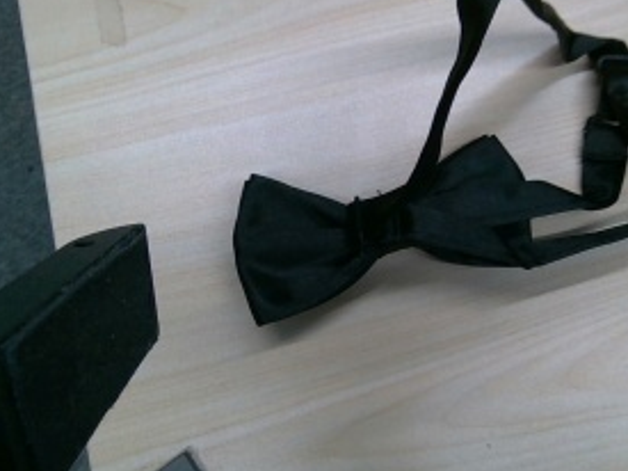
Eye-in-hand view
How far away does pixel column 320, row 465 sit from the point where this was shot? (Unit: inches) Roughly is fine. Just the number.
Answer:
6
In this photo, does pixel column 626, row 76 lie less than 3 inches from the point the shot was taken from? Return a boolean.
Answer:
False
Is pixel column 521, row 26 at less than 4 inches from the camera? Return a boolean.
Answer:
False
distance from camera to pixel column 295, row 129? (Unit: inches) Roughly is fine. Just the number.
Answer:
7
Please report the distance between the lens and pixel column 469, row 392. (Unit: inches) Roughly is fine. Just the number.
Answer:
6
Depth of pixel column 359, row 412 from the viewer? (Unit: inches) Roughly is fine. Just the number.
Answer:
6
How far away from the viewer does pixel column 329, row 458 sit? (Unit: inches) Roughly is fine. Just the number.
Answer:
6
